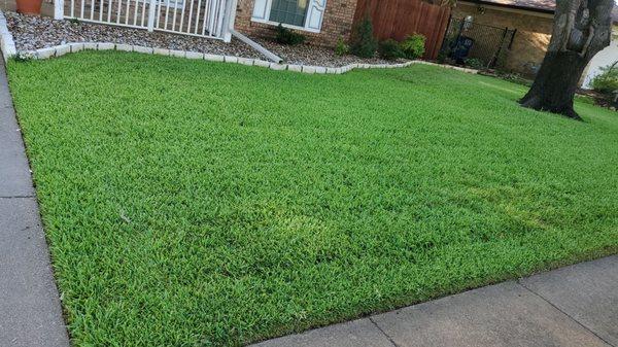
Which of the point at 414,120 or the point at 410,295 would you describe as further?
the point at 414,120

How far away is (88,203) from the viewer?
119 inches

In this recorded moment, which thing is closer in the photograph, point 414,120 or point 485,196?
point 485,196

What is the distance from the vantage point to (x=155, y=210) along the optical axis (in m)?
3.08

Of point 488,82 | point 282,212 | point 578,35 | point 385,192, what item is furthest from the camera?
point 488,82

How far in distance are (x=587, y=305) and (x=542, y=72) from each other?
900 centimetres

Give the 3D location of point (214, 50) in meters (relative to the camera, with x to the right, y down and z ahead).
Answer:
(-1.82, -2.36, 9.20)

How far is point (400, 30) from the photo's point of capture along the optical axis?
1552 cm

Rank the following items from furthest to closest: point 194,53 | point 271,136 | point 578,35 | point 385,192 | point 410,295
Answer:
point 578,35 → point 194,53 → point 271,136 → point 385,192 → point 410,295

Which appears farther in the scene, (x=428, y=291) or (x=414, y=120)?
(x=414, y=120)

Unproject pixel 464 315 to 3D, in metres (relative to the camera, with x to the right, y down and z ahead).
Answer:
(0.89, 0.82, 2.75)

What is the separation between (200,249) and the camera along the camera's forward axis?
2.77 metres

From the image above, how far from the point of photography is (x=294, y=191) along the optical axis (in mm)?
3768

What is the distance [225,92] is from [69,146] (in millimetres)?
2857

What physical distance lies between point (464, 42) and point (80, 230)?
64.4 ft

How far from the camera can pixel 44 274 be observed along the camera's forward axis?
7.91ft

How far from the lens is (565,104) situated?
10.6m

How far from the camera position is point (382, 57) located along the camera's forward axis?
556 inches

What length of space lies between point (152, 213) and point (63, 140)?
137 cm

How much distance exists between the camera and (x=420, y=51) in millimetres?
15445

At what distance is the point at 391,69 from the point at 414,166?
800 cm

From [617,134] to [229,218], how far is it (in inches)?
375

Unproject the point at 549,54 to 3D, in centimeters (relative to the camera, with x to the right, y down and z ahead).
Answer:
(544, -270, 1079)
